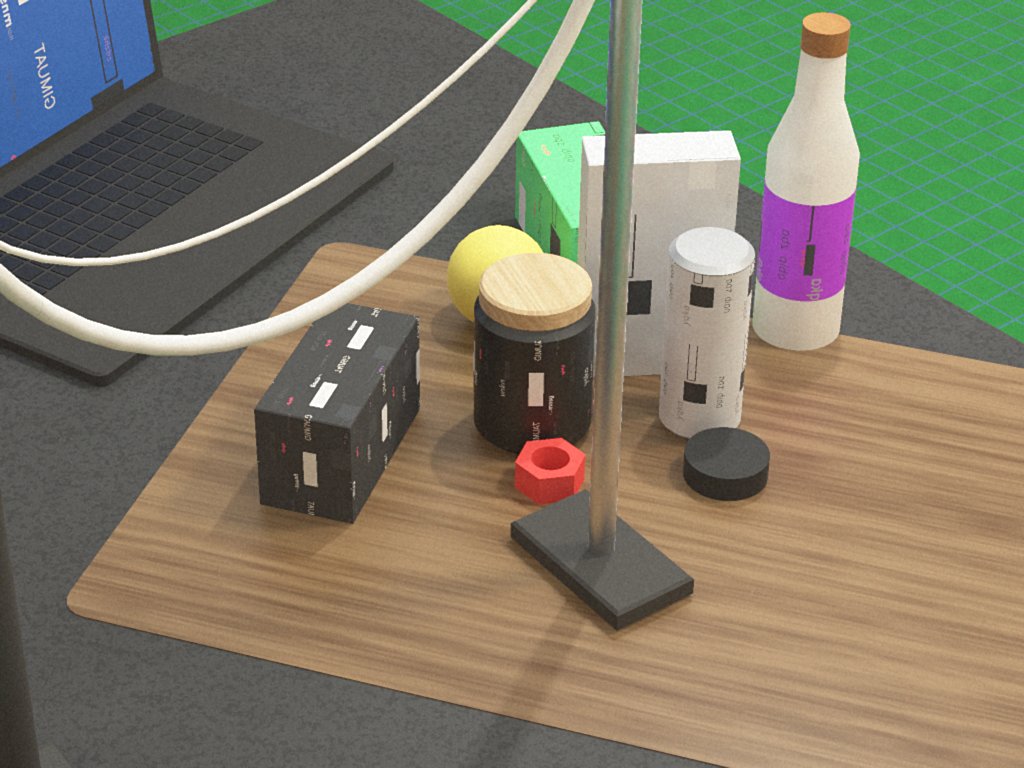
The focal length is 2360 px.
<question>Is the laptop at column 139, row 181 in front of the nut at column 549, row 470, as seen from the camera?</question>
<answer>no</answer>
<question>How far does the camera sit from the box at column 338, row 412?</question>
<answer>1.41 m</answer>
<question>Which is closer to the camera if you compare the point at column 213, row 1 and the can at column 705, row 330?</question>
<answer>the can at column 705, row 330</answer>
